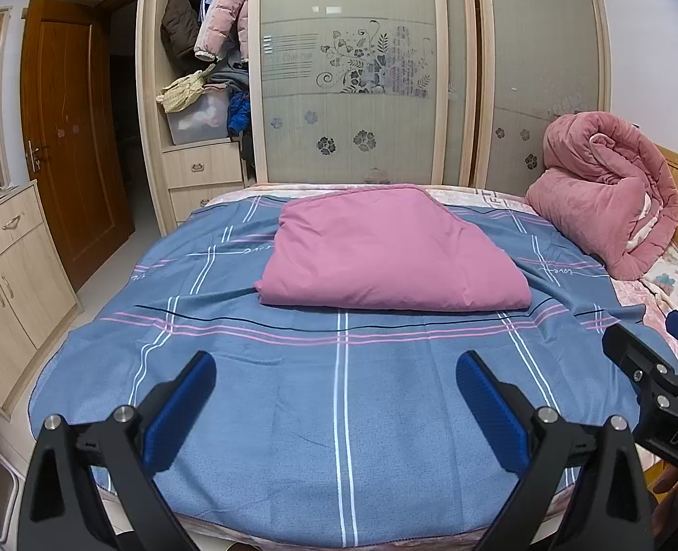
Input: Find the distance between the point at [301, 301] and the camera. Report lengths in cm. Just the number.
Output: 49.4
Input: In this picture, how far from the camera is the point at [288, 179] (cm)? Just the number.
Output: 122.2
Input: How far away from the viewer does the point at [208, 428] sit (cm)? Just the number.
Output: 30.4
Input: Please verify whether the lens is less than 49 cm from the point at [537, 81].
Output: No.
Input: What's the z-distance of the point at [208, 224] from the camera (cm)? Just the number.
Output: 78.3
